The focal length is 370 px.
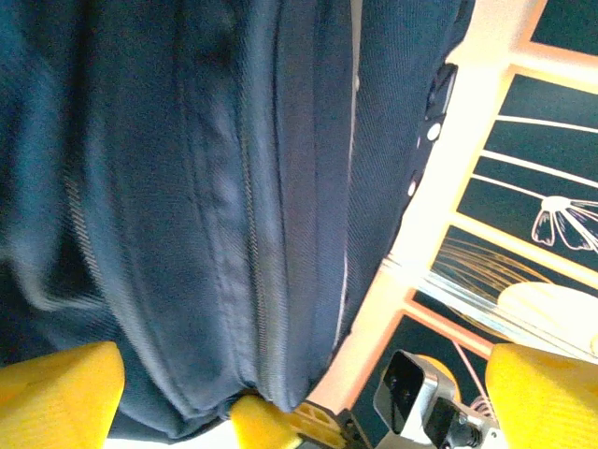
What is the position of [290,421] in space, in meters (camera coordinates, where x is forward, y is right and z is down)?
(0.197, -0.004, 0.104)

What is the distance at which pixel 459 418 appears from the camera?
20.2 cm

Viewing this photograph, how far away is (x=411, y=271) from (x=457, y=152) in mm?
417

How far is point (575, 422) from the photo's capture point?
0.218 ft

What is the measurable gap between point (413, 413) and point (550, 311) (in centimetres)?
76.4

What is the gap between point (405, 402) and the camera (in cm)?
22.1

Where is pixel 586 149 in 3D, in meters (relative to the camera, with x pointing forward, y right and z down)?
(0.504, 0.398, -0.107)

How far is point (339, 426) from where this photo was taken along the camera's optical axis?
8.87 inches

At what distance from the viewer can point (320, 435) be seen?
0.659ft

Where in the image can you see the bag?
(215,206)

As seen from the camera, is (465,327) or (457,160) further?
(465,327)

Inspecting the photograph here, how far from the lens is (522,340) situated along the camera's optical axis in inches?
33.89

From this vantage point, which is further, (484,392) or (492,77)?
(484,392)

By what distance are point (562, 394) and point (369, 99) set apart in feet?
0.423

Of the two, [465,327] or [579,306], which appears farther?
[465,327]

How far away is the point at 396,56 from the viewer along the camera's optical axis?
15.9 centimetres

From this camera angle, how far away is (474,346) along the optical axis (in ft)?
2.872

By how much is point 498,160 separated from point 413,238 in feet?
1.045
